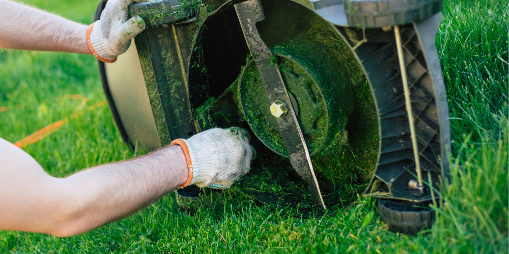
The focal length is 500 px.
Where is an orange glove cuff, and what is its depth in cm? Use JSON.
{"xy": [187, 159], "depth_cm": 91.8}
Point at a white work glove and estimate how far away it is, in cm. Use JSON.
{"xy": [217, 157], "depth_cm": 92.7}
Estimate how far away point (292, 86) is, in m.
0.86
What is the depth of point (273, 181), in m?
0.98
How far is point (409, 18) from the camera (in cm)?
67.0
